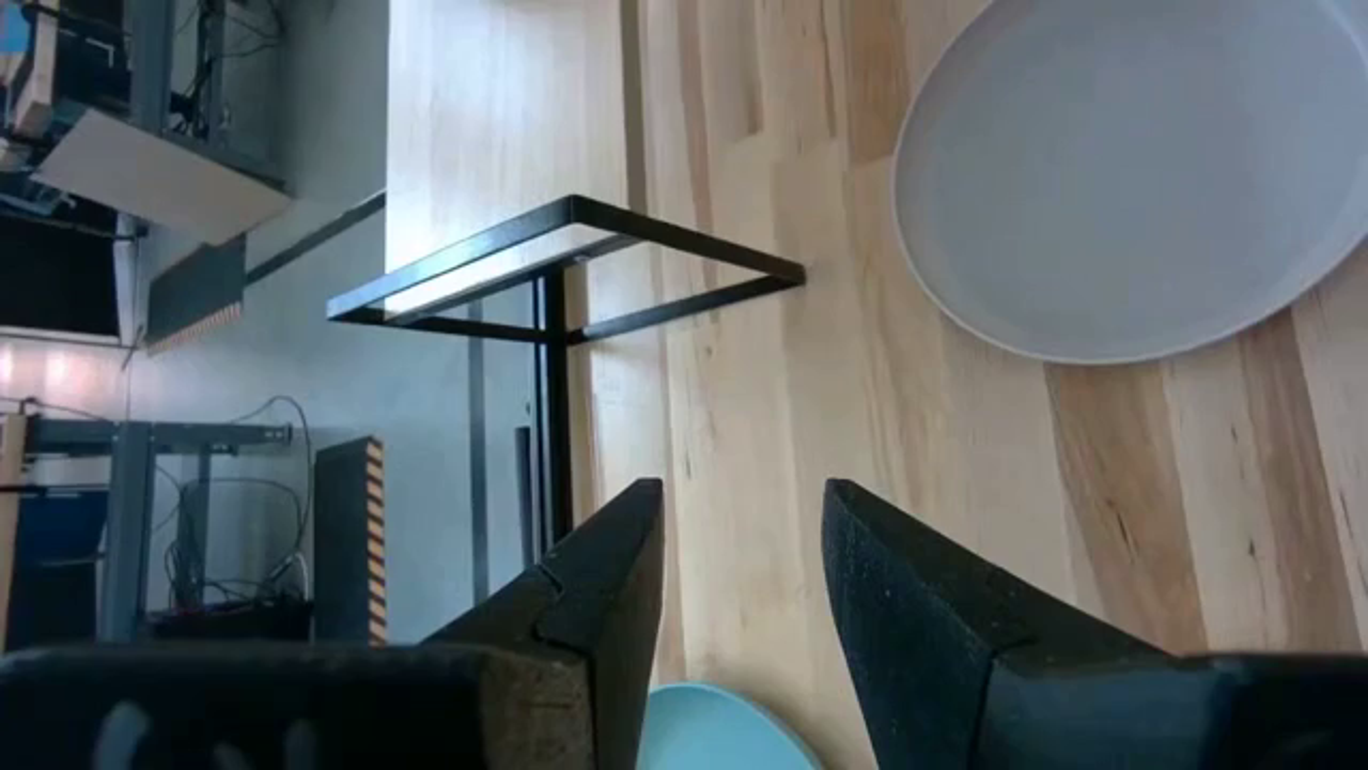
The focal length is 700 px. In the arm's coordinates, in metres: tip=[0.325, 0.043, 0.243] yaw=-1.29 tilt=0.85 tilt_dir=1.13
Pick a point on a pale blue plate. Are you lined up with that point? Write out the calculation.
Pale blue plate: pixel (710, 730)
Spot straight below the gripper: (1091, 508)
Error right in the picture ≈ -0.210 m
Error up in the picture ≈ -0.129 m
Picture right, in the arm's axes = (cos(yaw), sin(yaw)) = (cos(-1.29), sin(-1.29)) = (0.277, -0.961)
Picture up, in the arm's axes = (-sin(yaw), cos(yaw)) = (0.961, 0.277)
Move = error right × picture right + error up × picture up = -0.210 × (0.277, -0.961) + (-0.129) × (0.961, 0.277) = (-0.182, 0.166) m
Goal = tip + move = (0.325, 0.043) + (-0.182, 0.166) = (0.143, 0.209) m
Length of the move = √((-0.182)² + 0.166²) = 0.246 m
Lined up (within 0.02 m)? 0.246 ≥ 0.02, so no
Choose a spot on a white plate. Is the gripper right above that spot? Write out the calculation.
White plate: pixel (1133, 167)
Spot straight below the gripper: (1091, 508)
Error right in the picture ≈ 0.032 m
Error up in the picture ≈ 0.146 m
Picture right, in the arm's axes = (cos(yaw), sin(yaw)) = (cos(-1.29), sin(-1.29)) = (0.277, -0.961)
Picture up, in the arm's axes = (-sin(yaw), cos(yaw)) = (0.961, 0.277)
Move = error right × picture right + error up × picture up = 0.032 × (0.277, -0.961) + 0.146 × (0.961, 0.277) = (0.149, 0.010) m
Goal = tip + move = (0.325, 0.043) + (0.149, 0.010) = (0.474, 0.053) m
Length of the move = √(0.149² + 0.010²) = 0.149 m
Lined up (within 0.02 m)? 0.149 ≥ 0.02, so no
